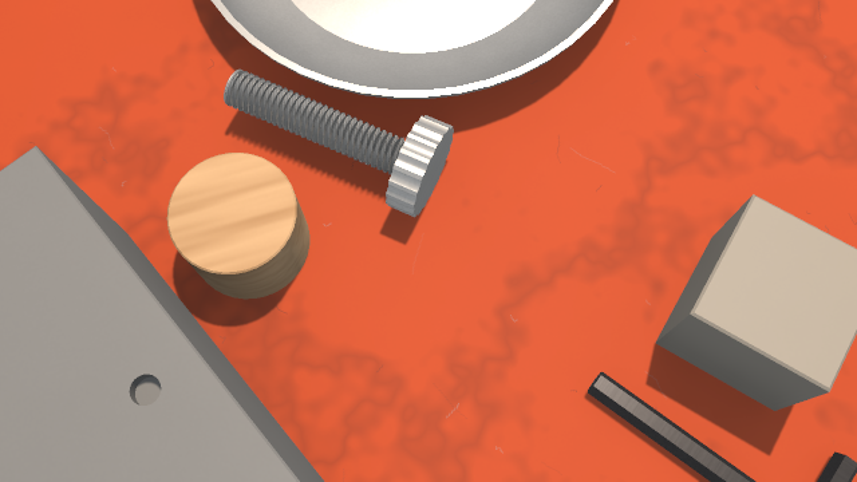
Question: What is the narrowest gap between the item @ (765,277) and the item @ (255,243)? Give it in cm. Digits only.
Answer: 11

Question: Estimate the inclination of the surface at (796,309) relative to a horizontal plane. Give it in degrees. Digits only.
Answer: 0

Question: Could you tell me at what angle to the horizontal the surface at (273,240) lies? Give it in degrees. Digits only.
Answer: 0

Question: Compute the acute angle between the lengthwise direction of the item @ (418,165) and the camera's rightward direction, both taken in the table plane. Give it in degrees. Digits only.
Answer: 25

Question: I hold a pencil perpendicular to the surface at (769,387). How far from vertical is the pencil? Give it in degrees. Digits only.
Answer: 90

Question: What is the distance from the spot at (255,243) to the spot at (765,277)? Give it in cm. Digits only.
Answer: 13

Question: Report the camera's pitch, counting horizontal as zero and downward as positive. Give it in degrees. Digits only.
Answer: 72

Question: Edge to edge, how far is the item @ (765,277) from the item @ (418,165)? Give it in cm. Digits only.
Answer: 8

